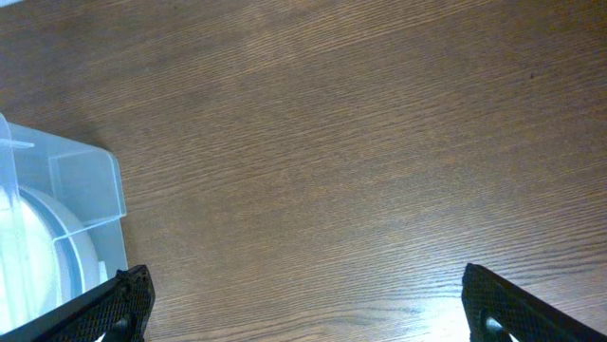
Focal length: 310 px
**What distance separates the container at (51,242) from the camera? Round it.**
~25 cm

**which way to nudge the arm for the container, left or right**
left

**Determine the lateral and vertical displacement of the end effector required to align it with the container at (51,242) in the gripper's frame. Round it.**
left: 20 cm; down: 9 cm

